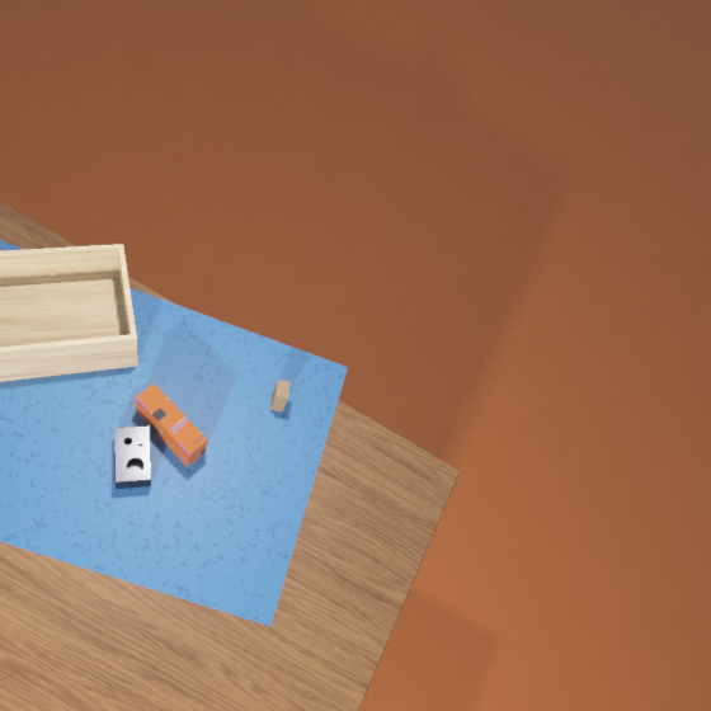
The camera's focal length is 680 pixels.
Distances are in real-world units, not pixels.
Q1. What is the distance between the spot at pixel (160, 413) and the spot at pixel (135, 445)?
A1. 5.3 cm

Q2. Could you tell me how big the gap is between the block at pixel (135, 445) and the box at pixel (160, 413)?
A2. 0.7 cm

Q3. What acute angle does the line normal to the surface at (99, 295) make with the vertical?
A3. 0°

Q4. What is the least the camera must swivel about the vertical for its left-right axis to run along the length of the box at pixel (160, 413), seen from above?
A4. 43°

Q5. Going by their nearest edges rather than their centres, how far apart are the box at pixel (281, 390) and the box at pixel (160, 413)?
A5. 11.6 cm

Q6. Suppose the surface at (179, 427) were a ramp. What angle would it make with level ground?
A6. 0°

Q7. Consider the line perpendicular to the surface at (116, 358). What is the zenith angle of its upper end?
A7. 90°

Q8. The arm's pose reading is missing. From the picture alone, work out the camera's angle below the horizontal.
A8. 59°

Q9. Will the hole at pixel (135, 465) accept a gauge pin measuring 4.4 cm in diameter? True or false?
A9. false

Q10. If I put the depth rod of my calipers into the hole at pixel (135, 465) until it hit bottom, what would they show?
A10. 1.9 cm

